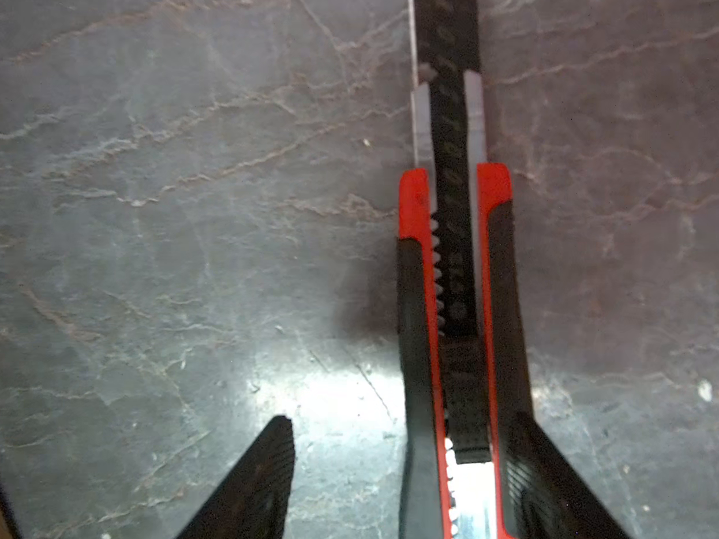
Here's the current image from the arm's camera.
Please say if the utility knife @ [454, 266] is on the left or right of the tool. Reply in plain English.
Right.
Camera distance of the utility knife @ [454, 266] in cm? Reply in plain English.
10.4 cm, roughly.
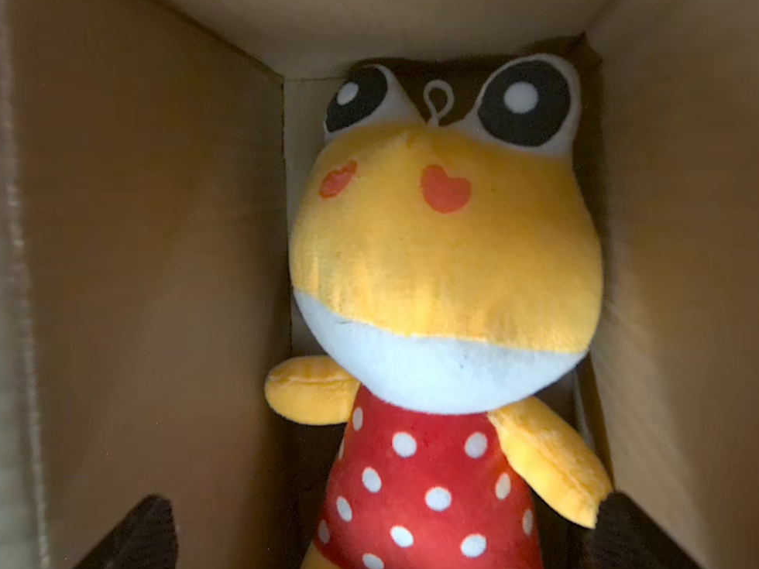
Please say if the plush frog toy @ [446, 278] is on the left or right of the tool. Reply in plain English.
Right.
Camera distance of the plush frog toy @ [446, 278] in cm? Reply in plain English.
14.6 cm, roughly.
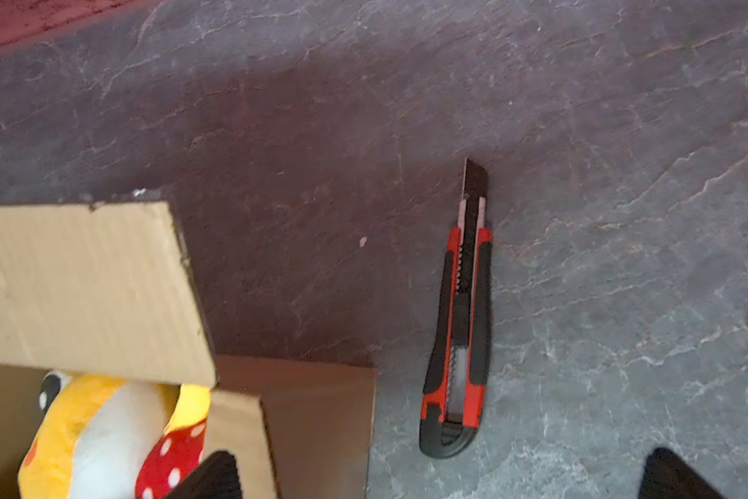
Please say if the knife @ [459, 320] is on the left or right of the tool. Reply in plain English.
Right.
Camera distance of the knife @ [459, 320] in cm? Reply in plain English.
29.5 cm, roughly.
